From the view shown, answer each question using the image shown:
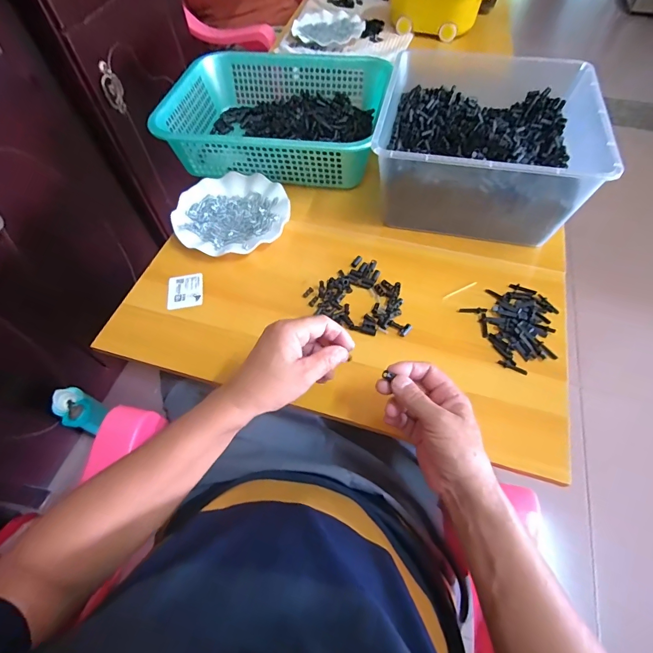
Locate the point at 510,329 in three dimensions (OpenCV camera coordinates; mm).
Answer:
(237, 4, 482)

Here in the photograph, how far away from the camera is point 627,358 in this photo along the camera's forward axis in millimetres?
1672

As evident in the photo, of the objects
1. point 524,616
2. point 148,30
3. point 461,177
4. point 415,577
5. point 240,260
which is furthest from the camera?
point 148,30

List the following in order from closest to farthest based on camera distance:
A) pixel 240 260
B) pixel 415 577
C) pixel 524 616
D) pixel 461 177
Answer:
pixel 524 616 → pixel 415 577 → pixel 461 177 → pixel 240 260

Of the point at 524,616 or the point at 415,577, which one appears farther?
the point at 415,577

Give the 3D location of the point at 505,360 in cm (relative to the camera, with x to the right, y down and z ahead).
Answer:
(22.1, 4.1, 46.3)

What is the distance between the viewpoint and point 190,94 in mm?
697

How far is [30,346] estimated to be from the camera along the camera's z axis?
78.6 centimetres

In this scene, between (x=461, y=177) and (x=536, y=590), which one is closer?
(x=536, y=590)

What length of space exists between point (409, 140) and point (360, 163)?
0.089 m

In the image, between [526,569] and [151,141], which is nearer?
[526,569]

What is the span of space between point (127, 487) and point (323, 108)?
0.709 m

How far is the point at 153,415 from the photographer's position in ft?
1.505

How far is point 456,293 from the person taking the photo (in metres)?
0.522

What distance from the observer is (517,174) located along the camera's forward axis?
474mm

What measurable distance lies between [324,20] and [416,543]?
1.193 meters

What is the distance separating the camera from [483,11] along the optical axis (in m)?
1.033

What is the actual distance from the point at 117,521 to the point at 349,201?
0.540 metres

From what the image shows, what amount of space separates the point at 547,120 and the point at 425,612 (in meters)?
0.703

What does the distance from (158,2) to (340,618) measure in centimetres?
113.8

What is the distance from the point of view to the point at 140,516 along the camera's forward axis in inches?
13.09

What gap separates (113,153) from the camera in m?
0.785

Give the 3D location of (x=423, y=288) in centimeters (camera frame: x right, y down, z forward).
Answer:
(13.6, -5.3, 52.6)
